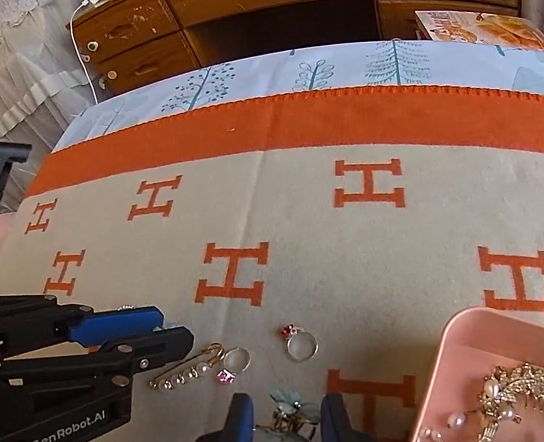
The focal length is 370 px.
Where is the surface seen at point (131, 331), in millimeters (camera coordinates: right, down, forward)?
(-81, 60, 191)

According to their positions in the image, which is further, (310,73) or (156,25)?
(156,25)

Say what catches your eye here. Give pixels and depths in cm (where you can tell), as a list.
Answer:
- peach box (458, 338)
- crystal hair comb (524, 405): 12.5 cm

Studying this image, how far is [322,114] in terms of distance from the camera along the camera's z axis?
29.7 cm

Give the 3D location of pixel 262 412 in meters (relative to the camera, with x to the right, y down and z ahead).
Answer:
(-0.006, 0.099, 0.172)

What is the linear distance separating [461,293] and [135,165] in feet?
0.99

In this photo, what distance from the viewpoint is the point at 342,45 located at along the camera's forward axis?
0.37 meters

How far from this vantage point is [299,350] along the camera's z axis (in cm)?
18.6

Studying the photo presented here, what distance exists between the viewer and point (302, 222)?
236 millimetres

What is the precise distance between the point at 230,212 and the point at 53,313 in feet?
0.45

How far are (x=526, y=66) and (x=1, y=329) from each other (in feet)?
1.51

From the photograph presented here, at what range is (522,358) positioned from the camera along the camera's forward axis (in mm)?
140

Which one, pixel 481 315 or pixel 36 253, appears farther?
pixel 36 253

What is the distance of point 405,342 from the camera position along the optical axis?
0.17 m

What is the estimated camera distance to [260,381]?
0.18 m

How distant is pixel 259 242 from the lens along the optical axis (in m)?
0.24

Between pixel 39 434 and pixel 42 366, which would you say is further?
pixel 42 366

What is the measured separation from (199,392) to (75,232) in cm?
21.6
